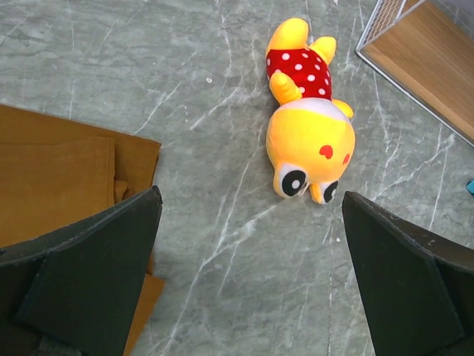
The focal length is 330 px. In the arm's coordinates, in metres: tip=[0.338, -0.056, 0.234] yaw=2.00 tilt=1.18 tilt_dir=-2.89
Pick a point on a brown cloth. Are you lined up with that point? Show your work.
Brown cloth: at (63, 182)
Going straight down, the gripper lands at: (178, 223)
Gap right in the picture ~ -0.101 m
Gap up in the picture ~ 0.024 m
Picture right, in the arm's axes = (cos(yaw), sin(yaw)) = (cos(2.00), sin(2.00)) = (-0.416, 0.909)
Picture up, in the arm's axes = (-sin(yaw), cos(yaw)) = (-0.909, -0.416)
Move = gap right * picture right + gap up * picture up = -0.101 * (-0.416, 0.909) + 0.024 * (-0.909, -0.416) = (0.020, -0.102) m
New position = tip + move = (0.338, -0.056) + (0.020, -0.102) = (0.358, -0.158) m
Distance to move = sqrt(0.020**2 + (-0.102)**2) = 0.104 m
Lined up (within 0.02 m)? 0.104 >= 0.02, so no
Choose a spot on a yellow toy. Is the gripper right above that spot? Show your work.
Yellow toy: at (310, 132)
Going straight down, the gripper lands at: (178, 223)
Gap right in the picture ~ 0.111 m
Gap up in the picture ~ 0.089 m
Picture right, in the arm's axes = (cos(yaw), sin(yaw)) = (cos(2.00), sin(2.00)) = (-0.416, 0.909)
Picture up, in the arm's axes = (-sin(yaw), cos(yaw)) = (-0.909, -0.416)
Move = gap right * picture right + gap up * picture up = 0.111 * (-0.416, 0.909) + 0.089 * (-0.909, -0.416) = (-0.127, 0.064) m
New position = tip + move = (0.338, -0.056) + (-0.127, 0.064) = (0.211, 0.008) m
Distance to move = sqrt((-0.127)**2 + 0.064**2) = 0.142 m
Lined up (within 0.02 m)? 0.142 >= 0.02, so no
